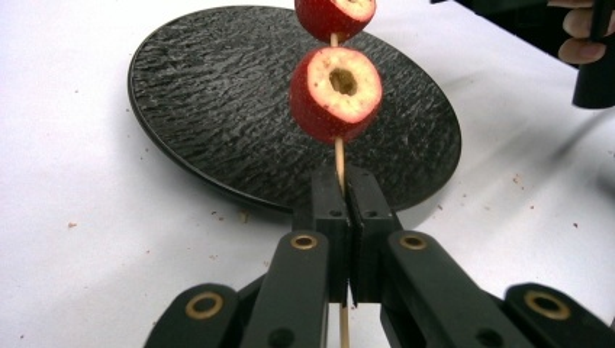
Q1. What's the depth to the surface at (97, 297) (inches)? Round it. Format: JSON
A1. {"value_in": 5}

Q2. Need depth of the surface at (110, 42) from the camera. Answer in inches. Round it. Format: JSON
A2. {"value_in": 9}

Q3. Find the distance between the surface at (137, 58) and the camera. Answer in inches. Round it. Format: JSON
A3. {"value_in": 7}

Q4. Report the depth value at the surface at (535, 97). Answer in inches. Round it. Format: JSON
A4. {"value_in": 13}

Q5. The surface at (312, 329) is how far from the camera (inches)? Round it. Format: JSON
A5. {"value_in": 2}

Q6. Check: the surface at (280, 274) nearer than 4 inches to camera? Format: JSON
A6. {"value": true}

